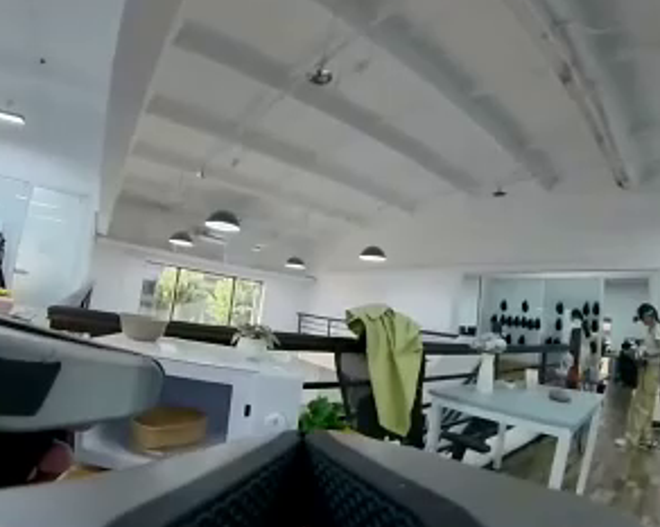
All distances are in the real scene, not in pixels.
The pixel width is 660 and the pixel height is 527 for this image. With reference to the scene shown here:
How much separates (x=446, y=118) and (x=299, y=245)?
153.74 inches

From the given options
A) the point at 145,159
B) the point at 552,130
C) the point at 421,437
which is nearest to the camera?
the point at 421,437

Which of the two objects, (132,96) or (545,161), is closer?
(132,96)

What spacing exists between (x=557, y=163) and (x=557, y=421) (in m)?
4.506

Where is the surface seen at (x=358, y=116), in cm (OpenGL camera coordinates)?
(37.9, 191.1, -425.2)

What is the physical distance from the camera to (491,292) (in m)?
5.636

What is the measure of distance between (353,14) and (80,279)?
5.235 meters

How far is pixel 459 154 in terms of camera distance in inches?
195.00

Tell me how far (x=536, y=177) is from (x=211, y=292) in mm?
5834

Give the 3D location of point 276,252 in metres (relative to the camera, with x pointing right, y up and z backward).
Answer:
(-1.073, 0.231, -6.839)

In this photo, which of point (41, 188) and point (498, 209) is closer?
point (41, 188)

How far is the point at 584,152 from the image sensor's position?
158.25 inches

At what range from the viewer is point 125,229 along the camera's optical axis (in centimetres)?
584.4

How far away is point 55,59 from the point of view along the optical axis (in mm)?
3144

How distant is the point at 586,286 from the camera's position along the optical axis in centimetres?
455.5

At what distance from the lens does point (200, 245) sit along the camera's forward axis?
6.294 m

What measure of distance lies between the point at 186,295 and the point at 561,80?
625.9 cm

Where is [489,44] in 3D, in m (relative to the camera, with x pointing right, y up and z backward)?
(1.452, 1.964, -2.643)

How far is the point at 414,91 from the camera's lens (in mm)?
3637

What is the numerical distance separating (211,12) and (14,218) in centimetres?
415.3

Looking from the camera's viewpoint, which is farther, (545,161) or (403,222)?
(403,222)

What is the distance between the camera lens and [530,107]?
3.414 m

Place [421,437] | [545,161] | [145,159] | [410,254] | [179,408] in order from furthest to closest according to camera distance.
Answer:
[410,254], [145,159], [545,161], [421,437], [179,408]
